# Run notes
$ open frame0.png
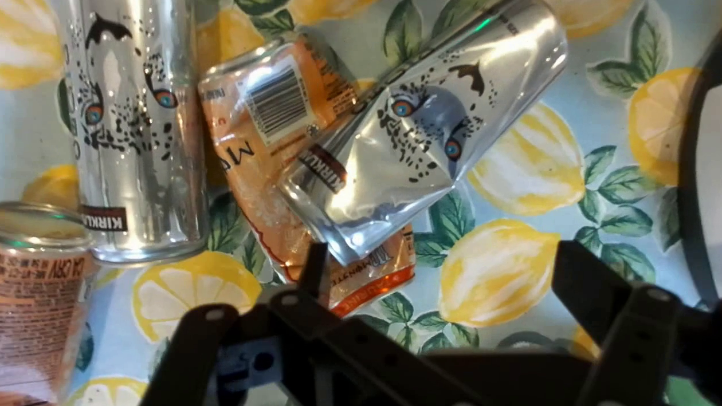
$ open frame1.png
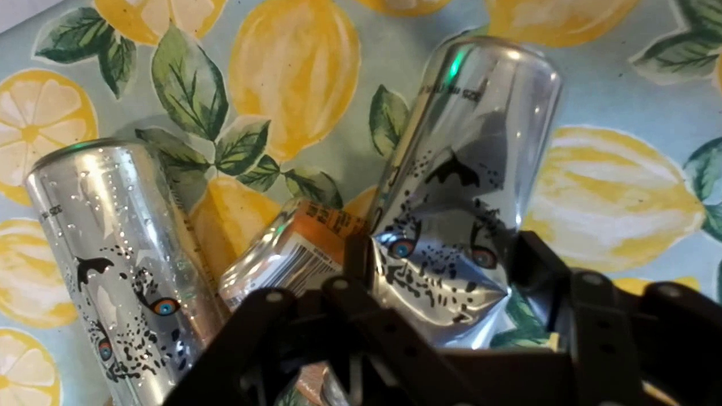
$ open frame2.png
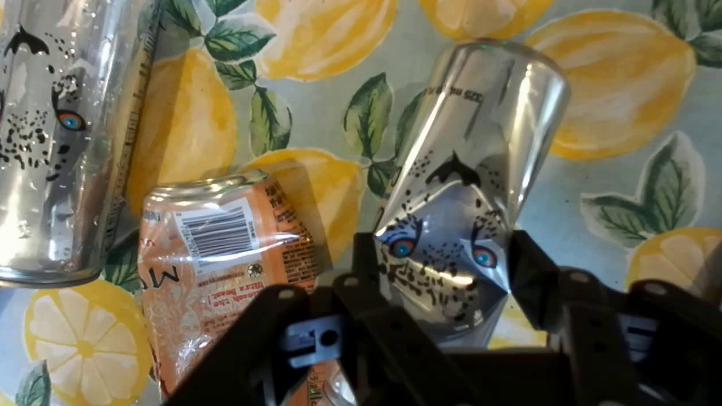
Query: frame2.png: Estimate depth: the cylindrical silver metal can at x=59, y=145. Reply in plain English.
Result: The cylindrical silver metal can at x=59, y=145 is at a depth of 18.2 cm.
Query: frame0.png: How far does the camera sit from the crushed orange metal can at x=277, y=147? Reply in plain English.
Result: The distance between the lens and the crushed orange metal can at x=277, y=147 is 21.0 cm.
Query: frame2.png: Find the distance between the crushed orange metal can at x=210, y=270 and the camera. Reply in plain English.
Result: The camera sees the crushed orange metal can at x=210, y=270 at a depth of 19.0 cm.
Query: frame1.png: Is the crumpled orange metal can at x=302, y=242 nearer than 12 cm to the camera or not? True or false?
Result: false
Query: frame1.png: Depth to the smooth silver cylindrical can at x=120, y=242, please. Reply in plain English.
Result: The camera sees the smooth silver cylindrical can at x=120, y=242 at a depth of 17.9 cm.
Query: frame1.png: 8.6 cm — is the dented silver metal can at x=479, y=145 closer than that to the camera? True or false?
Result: false
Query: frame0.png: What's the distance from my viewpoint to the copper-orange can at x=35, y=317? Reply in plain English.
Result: Judging by eye, the copper-orange can at x=35, y=317 is 20.8 cm from the camera.
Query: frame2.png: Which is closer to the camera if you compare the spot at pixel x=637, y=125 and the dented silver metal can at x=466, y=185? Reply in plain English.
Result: In the comparison between the spot at pixel x=637, y=125 and the dented silver metal can at x=466, y=185, the closer to the camera is the dented silver metal can at x=466, y=185.
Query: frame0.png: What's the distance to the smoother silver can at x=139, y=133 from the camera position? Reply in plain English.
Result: The distance from the camera to the smoother silver can at x=139, y=133 is 18.8 cm.
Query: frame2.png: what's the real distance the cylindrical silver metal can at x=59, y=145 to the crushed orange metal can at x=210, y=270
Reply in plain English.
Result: The distance separating the cylindrical silver metal can at x=59, y=145 and the crushed orange metal can at x=210, y=270 is roughly 8.3 cm.
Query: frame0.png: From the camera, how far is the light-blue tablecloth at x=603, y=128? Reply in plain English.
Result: Seen from the camera, the light-blue tablecloth at x=603, y=128 lies at a depth of 26.0 cm.
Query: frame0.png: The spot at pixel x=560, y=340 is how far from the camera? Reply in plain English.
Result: The distance from the camera to the spot at pixel x=560, y=340 comes out to 27.8 cm.
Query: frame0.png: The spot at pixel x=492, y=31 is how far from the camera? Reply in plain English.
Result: The z-distance from the camera to the spot at pixel x=492, y=31 is 18.7 cm.
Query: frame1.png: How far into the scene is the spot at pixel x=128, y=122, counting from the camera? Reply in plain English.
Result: Judging by eye, the spot at pixel x=128, y=122 is 23.2 cm from the camera.
